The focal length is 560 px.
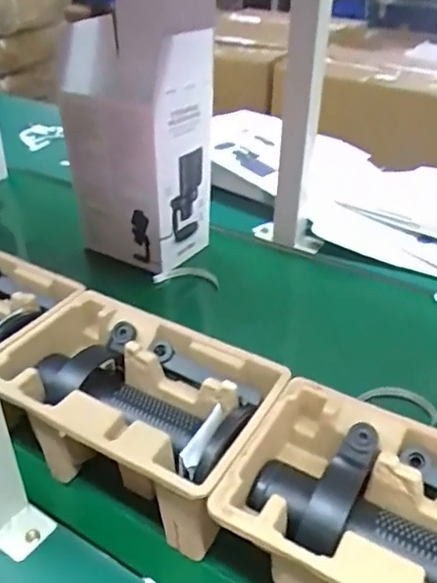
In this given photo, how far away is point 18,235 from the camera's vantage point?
115.0cm

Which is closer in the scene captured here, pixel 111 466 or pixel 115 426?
pixel 115 426

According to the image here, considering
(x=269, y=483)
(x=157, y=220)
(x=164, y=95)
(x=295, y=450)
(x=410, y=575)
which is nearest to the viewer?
(x=410, y=575)

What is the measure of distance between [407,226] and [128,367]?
49.3cm

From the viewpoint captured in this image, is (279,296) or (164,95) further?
(279,296)

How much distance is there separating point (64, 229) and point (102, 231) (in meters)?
0.311

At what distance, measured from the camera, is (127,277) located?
2.724 feet

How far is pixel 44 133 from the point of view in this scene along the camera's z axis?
1279 mm

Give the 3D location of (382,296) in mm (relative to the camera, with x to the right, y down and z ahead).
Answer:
(210, 7, 720)

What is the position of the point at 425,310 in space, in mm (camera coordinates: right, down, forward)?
(263, 24, 713)

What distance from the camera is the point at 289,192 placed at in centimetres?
76.3

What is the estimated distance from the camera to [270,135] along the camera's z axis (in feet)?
3.254

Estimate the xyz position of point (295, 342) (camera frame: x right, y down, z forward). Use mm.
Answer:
(102, 68, 751)

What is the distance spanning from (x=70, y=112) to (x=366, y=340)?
1.588ft

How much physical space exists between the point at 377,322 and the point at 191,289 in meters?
0.256

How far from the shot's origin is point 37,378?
1.528ft

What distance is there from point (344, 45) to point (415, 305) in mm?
1438

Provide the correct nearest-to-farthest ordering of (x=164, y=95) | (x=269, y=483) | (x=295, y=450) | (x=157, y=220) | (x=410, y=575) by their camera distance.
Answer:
(x=410, y=575) < (x=269, y=483) < (x=295, y=450) < (x=164, y=95) < (x=157, y=220)

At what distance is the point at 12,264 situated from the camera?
59.4 centimetres

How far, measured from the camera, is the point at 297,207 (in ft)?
2.545

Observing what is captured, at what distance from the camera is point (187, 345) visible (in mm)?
493

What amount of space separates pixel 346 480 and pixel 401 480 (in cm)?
4.2
